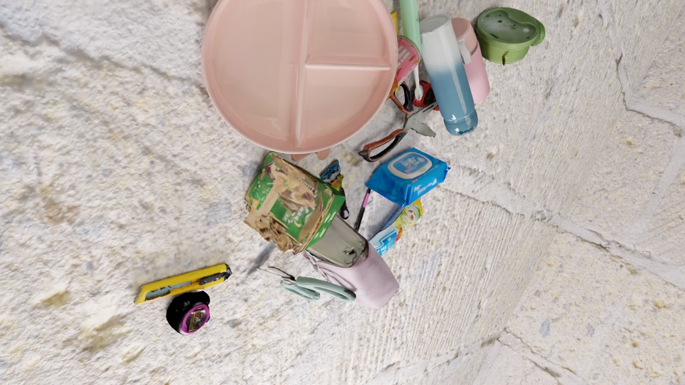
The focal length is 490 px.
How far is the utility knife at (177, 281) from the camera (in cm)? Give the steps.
Opposite edges: (136, 296), (231, 271)
Actual span across the view ~ 13.6 cm
Apparent span = sqrt((231 - 136)**2 + (296 - 271)**2) = 98 px
Distance = focal length * actual span / apparent span = 490 * 13.6 / 98 = 68.0 cm
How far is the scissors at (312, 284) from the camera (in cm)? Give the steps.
Opposite edges: (258, 270), (355, 297)
Actual span across the view ~ 16.8 cm
Apparent span = sqrt((355 - 258)**2 + (297 - 270)**2) = 101 px
Distance = focal length * actual span / apparent span = 490 * 16.8 / 101 = 81.5 cm
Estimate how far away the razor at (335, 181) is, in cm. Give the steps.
Opposite edges: (329, 164), (346, 219)
Actual span across the view ~ 10.2 cm
Apparent span = sqrt((346 - 329)**2 + (219 - 164)**2) = 58 px
Distance = focal length * actual span / apparent span = 490 * 10.2 / 58 = 86.2 cm
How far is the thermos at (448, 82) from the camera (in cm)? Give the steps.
Opposite edges: (430, 17), (464, 134)
Actual span across the view ~ 21.4 cm
Apparent span = sqrt((464 - 430)**2 + (134 - 17)**2) = 122 px
Distance = focal length * actual span / apparent span = 490 * 21.4 / 122 = 86.0 cm
